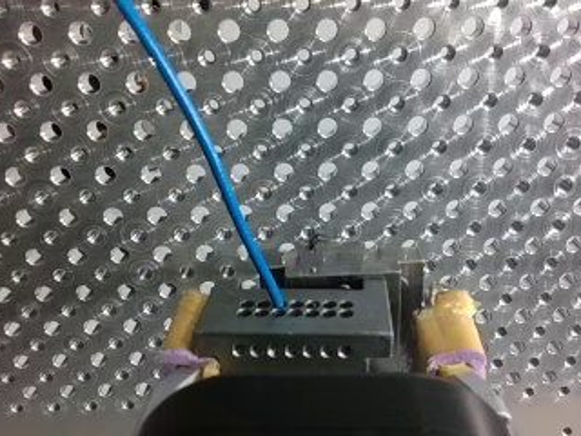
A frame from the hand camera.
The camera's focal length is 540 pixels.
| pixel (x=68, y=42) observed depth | 0.230 m |
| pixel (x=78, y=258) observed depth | 0.269 m |
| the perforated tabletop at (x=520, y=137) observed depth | 0.241 m |
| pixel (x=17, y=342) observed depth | 0.286 m |
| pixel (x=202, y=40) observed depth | 0.228 m |
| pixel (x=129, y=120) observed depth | 0.242 m |
